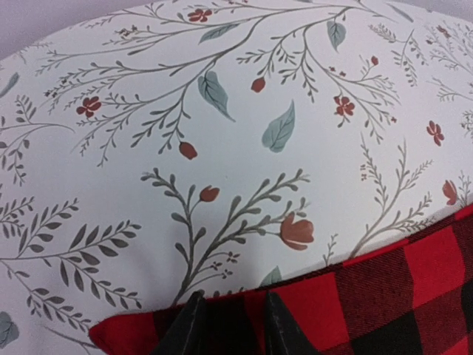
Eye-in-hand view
* **offset to the cloth at pixel (400, 299), gripper frame:** 81 mm right / 9 mm down / 3 mm back
